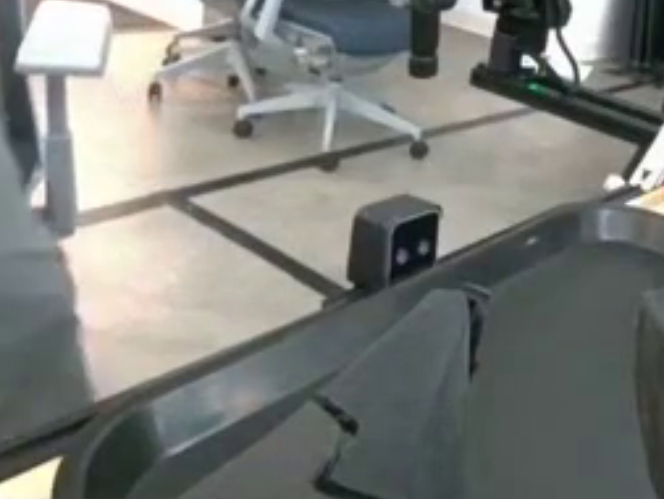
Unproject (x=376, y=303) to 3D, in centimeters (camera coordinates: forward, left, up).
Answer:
(43.5, -2.4, -2.7)

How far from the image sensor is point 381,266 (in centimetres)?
45.9

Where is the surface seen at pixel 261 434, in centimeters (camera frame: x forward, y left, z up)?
(37.0, 2.7, -7.6)

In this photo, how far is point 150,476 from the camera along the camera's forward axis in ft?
1.127

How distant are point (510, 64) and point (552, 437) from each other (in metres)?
0.599

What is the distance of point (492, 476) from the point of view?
35.4cm

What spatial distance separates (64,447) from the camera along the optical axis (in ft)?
1.136

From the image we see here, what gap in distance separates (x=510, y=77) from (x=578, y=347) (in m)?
0.529

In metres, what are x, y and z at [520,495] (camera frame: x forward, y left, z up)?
(0.345, -0.077, -0.099)

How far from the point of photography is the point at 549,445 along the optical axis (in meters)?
0.374

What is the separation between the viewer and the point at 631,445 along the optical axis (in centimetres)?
37.6

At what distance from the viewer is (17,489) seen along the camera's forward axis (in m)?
0.329

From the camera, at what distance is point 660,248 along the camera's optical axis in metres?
0.556

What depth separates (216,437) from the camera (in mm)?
365
